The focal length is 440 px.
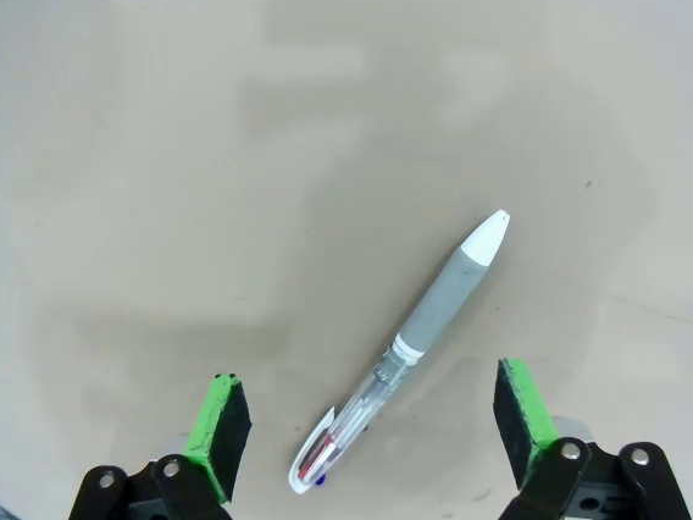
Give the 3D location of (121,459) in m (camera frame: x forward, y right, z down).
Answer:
(0.188, -0.115, 0.099)

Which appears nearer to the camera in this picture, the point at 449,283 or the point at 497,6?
the point at 497,6

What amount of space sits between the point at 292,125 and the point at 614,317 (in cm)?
13.1

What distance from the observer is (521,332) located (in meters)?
0.15

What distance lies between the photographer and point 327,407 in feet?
0.54

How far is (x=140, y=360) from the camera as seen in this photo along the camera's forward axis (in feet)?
0.52

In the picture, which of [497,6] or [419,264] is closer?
[497,6]

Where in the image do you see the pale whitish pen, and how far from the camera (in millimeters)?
(414, 338), 141 millimeters

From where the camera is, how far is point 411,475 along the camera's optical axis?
18.1cm

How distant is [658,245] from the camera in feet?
0.43

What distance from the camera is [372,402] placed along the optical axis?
0.16 metres

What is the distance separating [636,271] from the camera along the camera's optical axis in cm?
13.5

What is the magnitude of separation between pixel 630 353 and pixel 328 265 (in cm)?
12.6

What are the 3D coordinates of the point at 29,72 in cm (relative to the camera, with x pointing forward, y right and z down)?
(11.1, -10.6, -6.3)

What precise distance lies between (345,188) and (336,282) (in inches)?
1.22

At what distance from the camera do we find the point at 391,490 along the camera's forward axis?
0.19 meters

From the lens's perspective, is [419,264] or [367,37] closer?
[367,37]

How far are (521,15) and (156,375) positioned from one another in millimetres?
177
